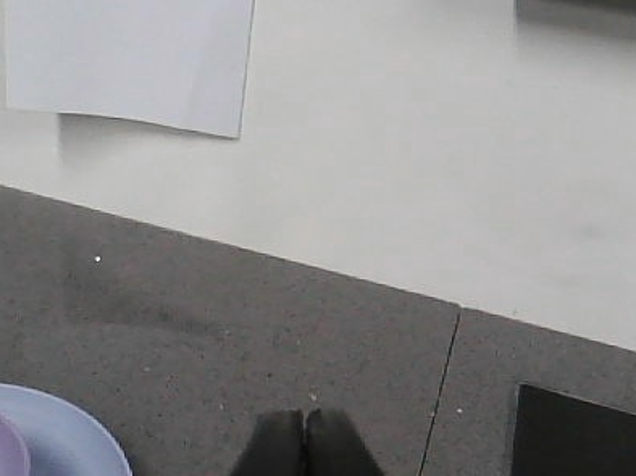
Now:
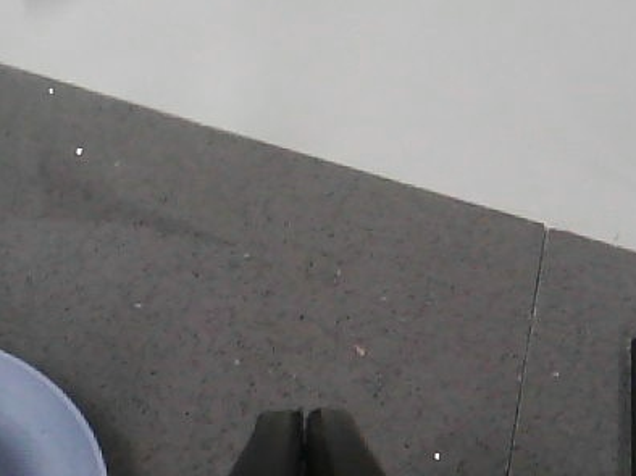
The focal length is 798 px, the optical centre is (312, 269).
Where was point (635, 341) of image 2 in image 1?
[522, 387]
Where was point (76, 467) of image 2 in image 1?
[108, 471]
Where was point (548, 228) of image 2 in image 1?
[462, 307]
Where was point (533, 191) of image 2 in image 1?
[448, 279]
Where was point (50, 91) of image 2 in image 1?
[73, 213]
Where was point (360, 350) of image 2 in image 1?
[313, 397]
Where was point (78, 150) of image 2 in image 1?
[97, 258]
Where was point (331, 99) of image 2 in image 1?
[292, 213]
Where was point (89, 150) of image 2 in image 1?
[105, 258]
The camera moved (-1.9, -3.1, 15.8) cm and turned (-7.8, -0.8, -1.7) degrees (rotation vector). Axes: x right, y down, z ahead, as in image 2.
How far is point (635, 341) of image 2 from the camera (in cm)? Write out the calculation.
In image 1: (522, 387)
Lens distortion: small
With the camera's turn undone = (522, 387) rotated by (7.8, 0.8, 1.7) degrees = (530, 284)
Disparity in x = 530 - 635 = -105 px
Pixels from centre = 530 - 312 = 218 px
Depth = (focal length * move right - pixels from centre * move ahead) / disparity = (798 * (-1.9) - 218 * 15.8) / (-105) = (-1516.2 - 3444.4) / (-105) = -4960.6 / (-105) = 47.2 cm
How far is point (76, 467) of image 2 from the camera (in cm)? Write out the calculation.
In image 1: (108, 471)
Lens distortion: small
With the camera's turn undone = (108, 471) rotated by (7.8, 0.8, 1.7) degrees = (120, 352)
Disparity in y = 352 - 467 = -115 px
Pixels from centre = 352 - 269 = 83 px
Depth = (focal length * move down - pixels from centre * move ahead) / disparity = (798 * (-3.1) - 83 * 15.8) / (-115) = (-2473.8 - 1311.4) / (-115) = -3785.2 / (-115) = 32.9 cm
